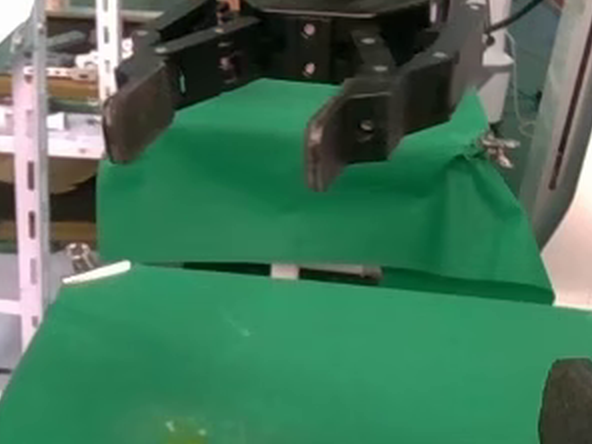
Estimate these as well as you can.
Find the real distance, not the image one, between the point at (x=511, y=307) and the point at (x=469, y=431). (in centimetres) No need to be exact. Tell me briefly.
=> The estimated distance from the point at (x=469, y=431) to the point at (x=511, y=307) is 22 centimetres.
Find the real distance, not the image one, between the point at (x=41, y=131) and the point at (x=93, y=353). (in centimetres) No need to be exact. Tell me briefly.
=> The estimated distance from the point at (x=93, y=353) to the point at (x=41, y=131) is 21 centimetres.
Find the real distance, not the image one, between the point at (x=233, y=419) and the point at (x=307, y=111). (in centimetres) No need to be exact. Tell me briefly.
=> The estimated distance from the point at (x=307, y=111) to the point at (x=233, y=419) is 82 centimetres.
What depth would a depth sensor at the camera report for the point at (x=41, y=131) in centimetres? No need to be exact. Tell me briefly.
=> The camera sees the point at (x=41, y=131) at a depth of 78 centimetres.
